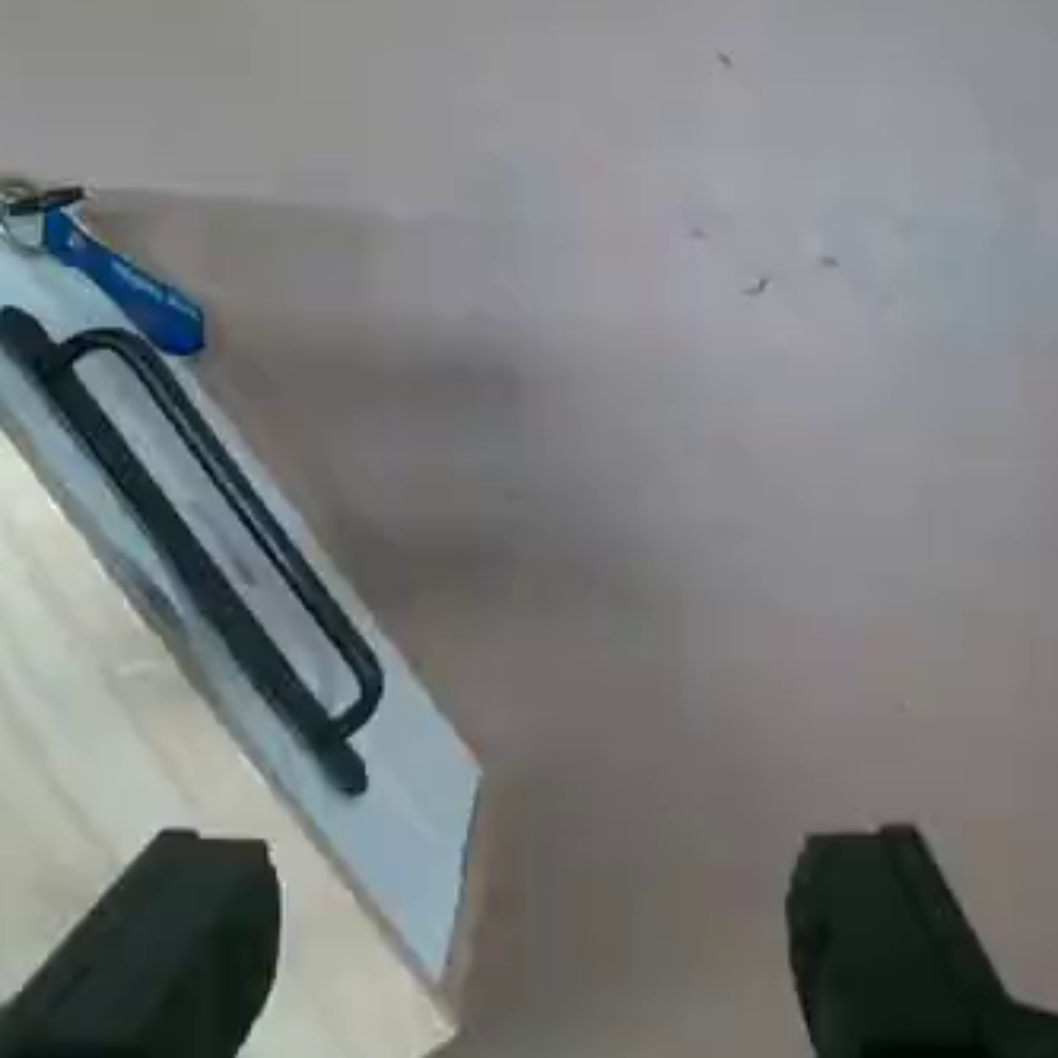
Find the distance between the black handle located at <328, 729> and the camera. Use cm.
43.6 centimeters

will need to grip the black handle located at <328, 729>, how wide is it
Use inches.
1.5 inches

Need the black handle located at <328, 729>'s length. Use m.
0.167 meters

